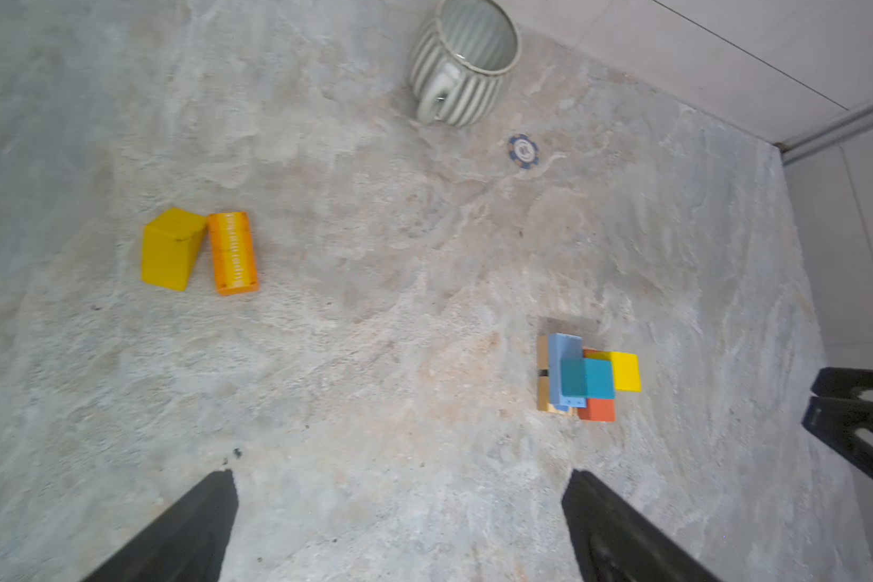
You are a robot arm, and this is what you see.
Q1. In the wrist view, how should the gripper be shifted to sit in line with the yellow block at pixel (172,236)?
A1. Correction is 15.5 cm left and 0.6 cm up.

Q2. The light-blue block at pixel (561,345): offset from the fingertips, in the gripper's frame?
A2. Move 15.1 cm right, 10.7 cm down and 20.8 cm forward.

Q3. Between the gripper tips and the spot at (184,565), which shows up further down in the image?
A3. The spot at (184,565) is further down in the image.

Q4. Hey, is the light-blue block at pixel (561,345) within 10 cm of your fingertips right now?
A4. No

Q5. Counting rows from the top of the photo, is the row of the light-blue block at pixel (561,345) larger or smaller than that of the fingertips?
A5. The row number is smaller for the light-blue block at pixel (561,345).

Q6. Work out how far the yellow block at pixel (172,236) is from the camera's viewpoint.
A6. 24.6 cm from the camera.

